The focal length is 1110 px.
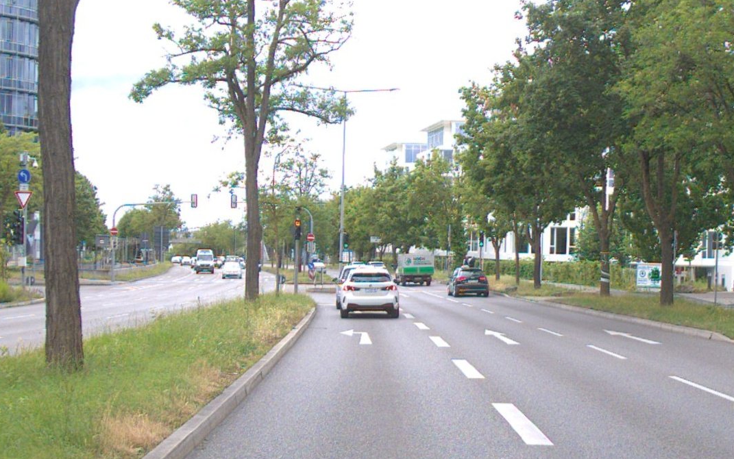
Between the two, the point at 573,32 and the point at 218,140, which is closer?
the point at 573,32

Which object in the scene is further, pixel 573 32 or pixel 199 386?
pixel 573 32

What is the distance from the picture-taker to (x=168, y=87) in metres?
35.3

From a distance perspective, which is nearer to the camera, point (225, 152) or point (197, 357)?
point (197, 357)

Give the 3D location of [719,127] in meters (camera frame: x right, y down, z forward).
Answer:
(8.30, -2.30, 25.78)

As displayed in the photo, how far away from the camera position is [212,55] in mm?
34022

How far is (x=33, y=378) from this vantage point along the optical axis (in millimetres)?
12087

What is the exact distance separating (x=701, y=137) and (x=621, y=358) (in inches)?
492

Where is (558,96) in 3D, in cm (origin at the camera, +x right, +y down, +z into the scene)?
(562, -372, 3236)

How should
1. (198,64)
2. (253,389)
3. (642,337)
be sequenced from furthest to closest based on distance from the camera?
(198,64), (642,337), (253,389)

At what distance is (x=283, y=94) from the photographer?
112 ft

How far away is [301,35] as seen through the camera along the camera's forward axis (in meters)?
31.6

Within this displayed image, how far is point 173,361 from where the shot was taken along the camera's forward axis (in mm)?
14266

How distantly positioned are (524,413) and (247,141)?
22565 mm

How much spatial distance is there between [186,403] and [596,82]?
2712cm

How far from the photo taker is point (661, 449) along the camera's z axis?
9482 mm

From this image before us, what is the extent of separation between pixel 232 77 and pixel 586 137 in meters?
10.9

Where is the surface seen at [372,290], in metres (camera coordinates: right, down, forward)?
(0.18, 1.76, 33.52)

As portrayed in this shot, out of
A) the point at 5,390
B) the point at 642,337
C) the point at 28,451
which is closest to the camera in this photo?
the point at 28,451

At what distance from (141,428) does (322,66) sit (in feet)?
81.7

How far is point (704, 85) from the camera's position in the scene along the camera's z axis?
25.7 metres

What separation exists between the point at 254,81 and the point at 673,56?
13.0m

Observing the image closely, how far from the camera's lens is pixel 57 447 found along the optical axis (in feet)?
25.9
